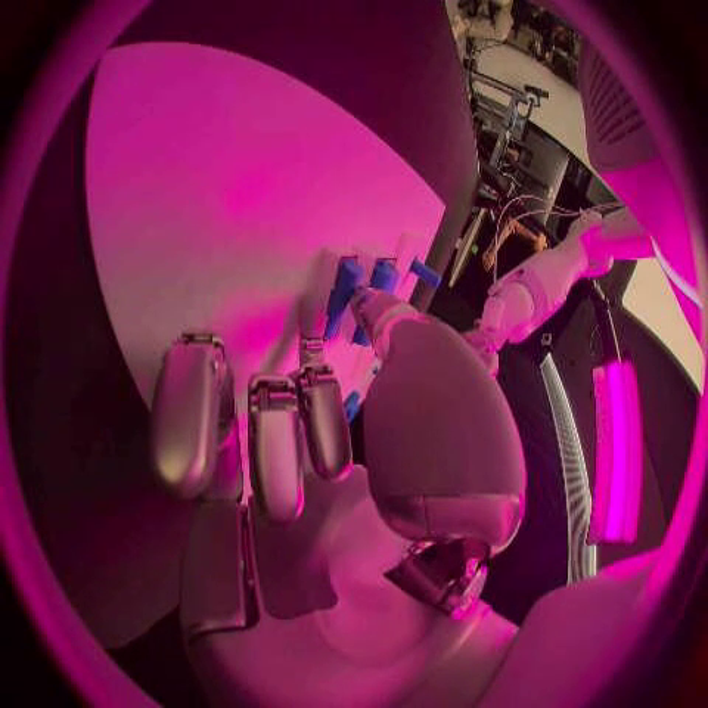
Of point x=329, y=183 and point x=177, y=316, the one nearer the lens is point x=177, y=316.
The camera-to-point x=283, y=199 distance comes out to 3.1 inches.
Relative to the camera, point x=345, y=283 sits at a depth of 4.7 inches.
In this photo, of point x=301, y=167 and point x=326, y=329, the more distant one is point x=326, y=329.
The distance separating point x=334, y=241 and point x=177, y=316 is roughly 3.7 inches.
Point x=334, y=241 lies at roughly 4.7 inches from the camera.
